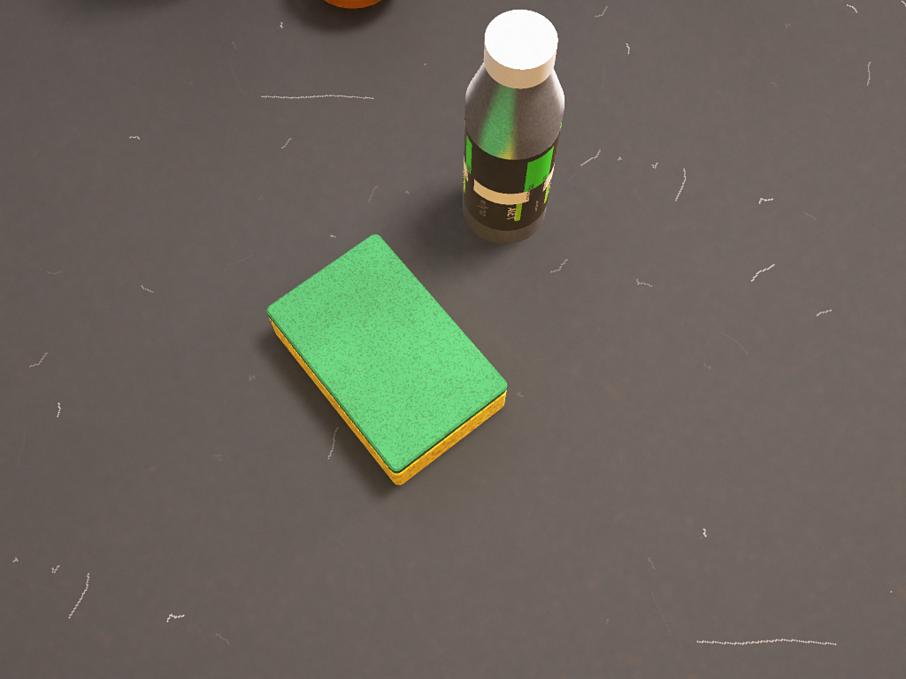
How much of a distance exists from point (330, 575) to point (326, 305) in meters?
0.13

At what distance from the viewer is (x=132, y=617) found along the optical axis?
18.28 inches

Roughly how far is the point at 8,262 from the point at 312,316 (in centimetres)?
17.3

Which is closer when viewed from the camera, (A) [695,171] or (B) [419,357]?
(B) [419,357]

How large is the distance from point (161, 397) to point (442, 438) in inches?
5.73

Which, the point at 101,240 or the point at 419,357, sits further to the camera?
the point at 101,240

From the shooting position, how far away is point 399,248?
53.6cm

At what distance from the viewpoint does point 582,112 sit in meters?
0.57

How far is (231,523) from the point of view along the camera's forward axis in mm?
481

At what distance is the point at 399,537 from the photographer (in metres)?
0.48

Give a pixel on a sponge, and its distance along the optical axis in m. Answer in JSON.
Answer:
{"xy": [387, 358], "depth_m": 0.482}

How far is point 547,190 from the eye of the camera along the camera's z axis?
50.8cm

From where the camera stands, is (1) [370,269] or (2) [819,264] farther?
(2) [819,264]

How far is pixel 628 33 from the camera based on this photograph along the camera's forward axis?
589mm

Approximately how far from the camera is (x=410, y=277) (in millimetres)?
498

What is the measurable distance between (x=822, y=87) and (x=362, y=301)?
294mm

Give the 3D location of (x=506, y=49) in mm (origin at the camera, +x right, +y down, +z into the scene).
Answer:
(22, -119, 415)

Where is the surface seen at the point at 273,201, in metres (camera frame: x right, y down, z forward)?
(-0.096, -0.074, 0.546)
